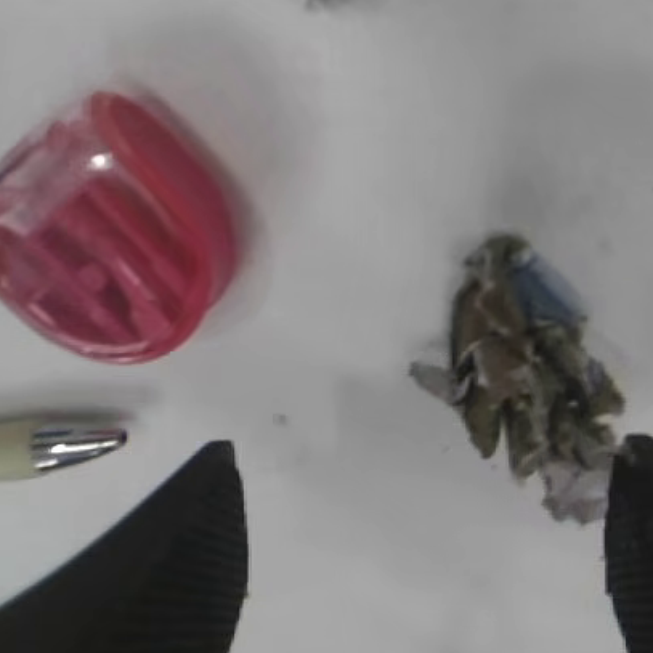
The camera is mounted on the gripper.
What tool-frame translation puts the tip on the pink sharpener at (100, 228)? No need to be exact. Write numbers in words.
Left by five centimetres; up by three centimetres; forward by two centimetres

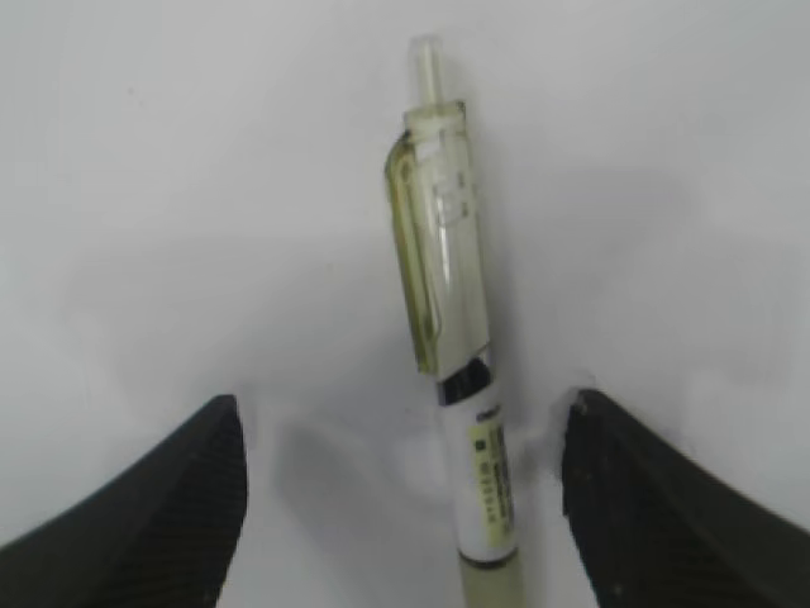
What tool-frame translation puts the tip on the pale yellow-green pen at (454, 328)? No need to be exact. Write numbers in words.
Right by one centimetre; up by two centimetres; back by zero centimetres

